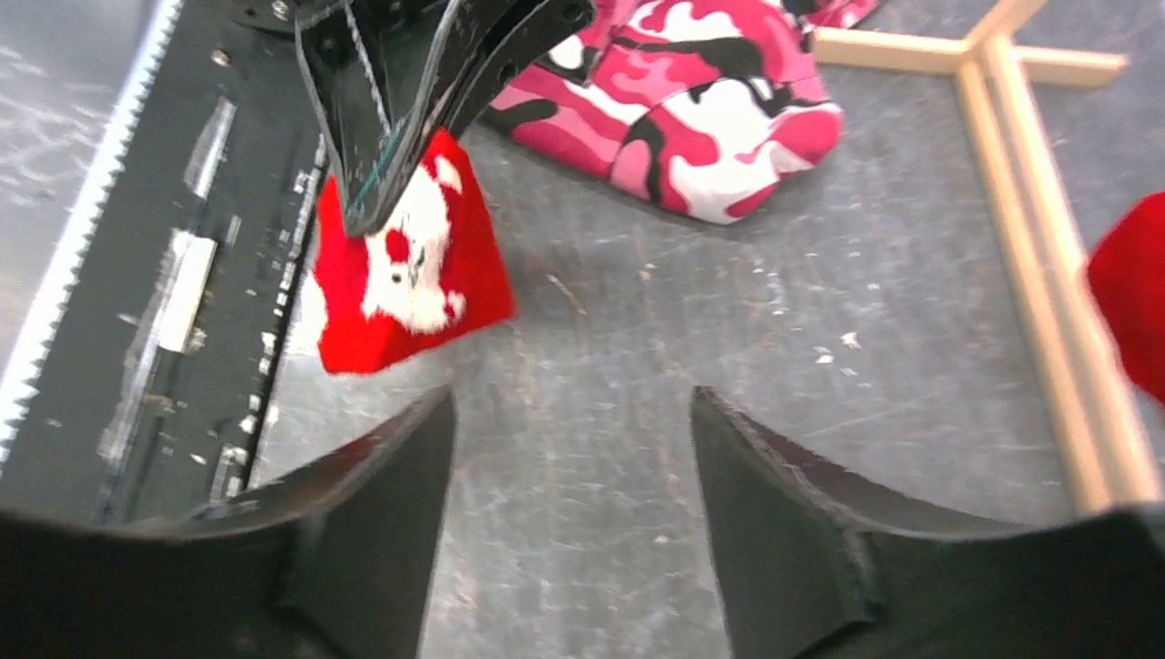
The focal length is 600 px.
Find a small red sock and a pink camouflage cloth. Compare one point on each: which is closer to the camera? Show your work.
Small red sock: pixel (414, 282), depth ≈ 20.1 cm
Pink camouflage cloth: pixel (677, 102), depth ≈ 39.0 cm
Comparison: 20.1 < 39.0
Closer to the camera: small red sock
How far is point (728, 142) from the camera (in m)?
0.385
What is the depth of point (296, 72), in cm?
39.5
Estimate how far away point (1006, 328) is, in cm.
41.2
